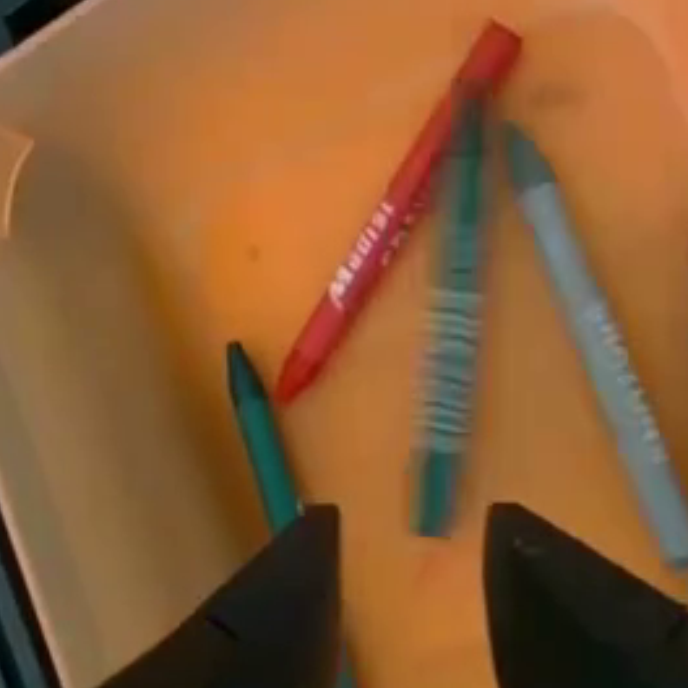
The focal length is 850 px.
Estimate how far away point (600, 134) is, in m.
0.16
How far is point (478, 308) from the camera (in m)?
0.17
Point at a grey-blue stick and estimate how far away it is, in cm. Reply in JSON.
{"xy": [595, 332], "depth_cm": 15.6}
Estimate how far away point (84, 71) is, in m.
0.14
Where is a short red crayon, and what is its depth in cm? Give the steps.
Position in the image: (486, 66)
Edge pixels: (282, 402), (507, 29)
Size in the image = √((507 − 282)² + (402 − 29)²) = 436 px
Physical size ≈ 8.7 cm
Distance = focal length × physical size / size in the image = 850 × 8.7 / 436 = 17.0 cm
